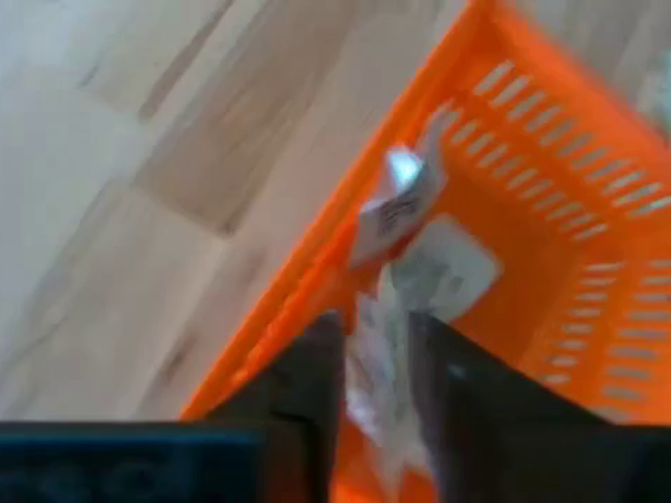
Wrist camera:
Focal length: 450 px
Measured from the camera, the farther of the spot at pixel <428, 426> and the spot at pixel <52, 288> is the spot at pixel <52, 288>.
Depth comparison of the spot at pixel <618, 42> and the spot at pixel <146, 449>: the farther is the spot at pixel <618, 42>.
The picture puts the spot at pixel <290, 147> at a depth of 0.17 metres.
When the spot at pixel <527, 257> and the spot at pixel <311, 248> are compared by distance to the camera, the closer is the spot at pixel <311, 248>.
